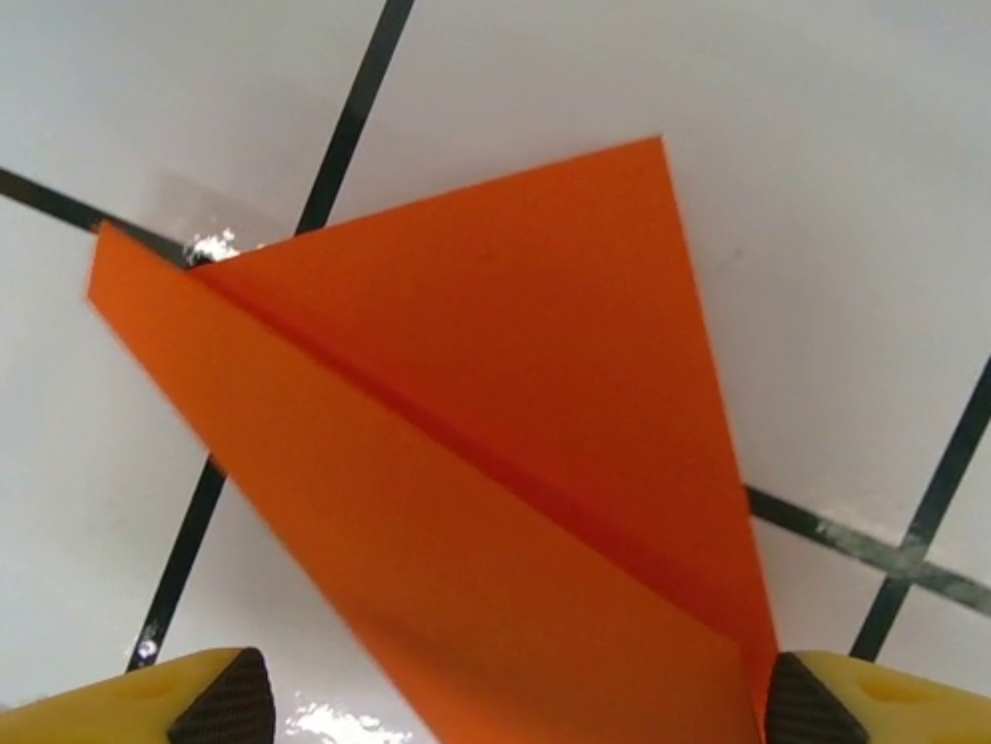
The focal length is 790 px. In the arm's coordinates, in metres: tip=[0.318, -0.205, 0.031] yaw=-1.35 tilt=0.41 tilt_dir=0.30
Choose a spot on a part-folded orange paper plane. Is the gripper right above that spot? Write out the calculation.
Part-folded orange paper plane: pixel (456, 389)
Where the gripper would land: (523, 627)
Error right in the image ≈ -0.010 m
Error up in the image ≈ 0.034 m
Image right, in the arm's axes = (cos(yaw), sin(yaw)) = (cos(-1.35), sin(-1.35)) = (0.219, -0.976)
Image up, in the arm's axes = (-sin(yaw), cos(yaw)) = (0.976, 0.219)
Move = error right · image right + error up · image up = -0.010 · (0.219, -0.976) + 0.034 · (0.976, 0.219) = (0.031, 0.017) m
Target = tip + move = (0.318, -0.205) + (0.031, 0.017) = (0.349, -0.188) m
Length of the move = √(0.031² + 0.017²) = 0.035 m
Lined up (within 0.02 m)? 0.035 ≥ 0.02, so no
